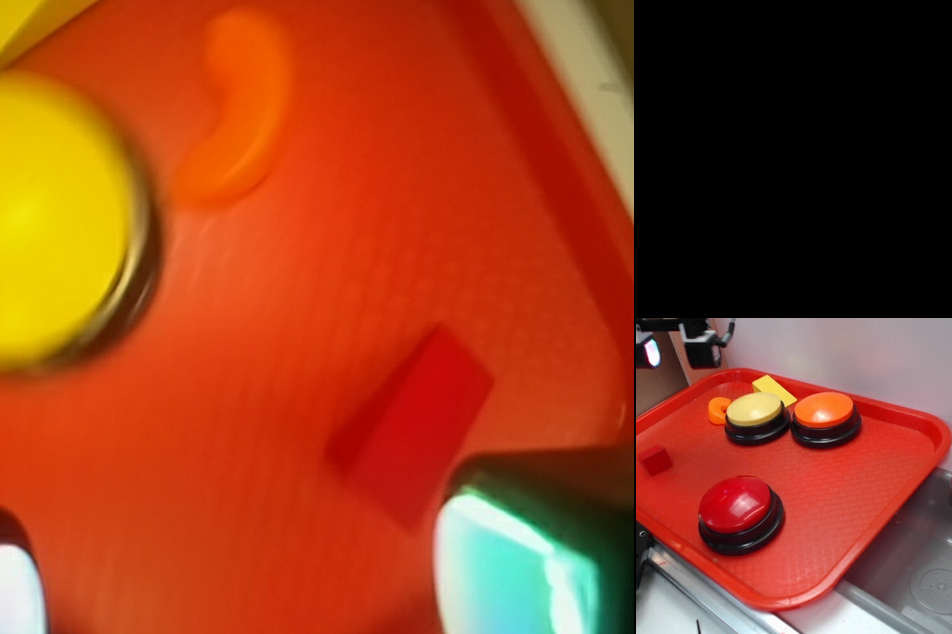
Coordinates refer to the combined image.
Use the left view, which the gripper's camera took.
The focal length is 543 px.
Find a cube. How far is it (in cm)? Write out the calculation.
Pixel: (413, 421)
Opposite edges: (362, 494), (472, 356)
Size in the image = √((472 − 362)² + (494 − 356)²) = 176 px
Actual size ≈ 6.1 cm
Distance from the camera = focal length × actual size / size in the image = 543 × 6.1 / 176 = 18.8 cm
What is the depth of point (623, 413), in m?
0.200
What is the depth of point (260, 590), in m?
0.189
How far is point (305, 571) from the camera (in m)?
0.190
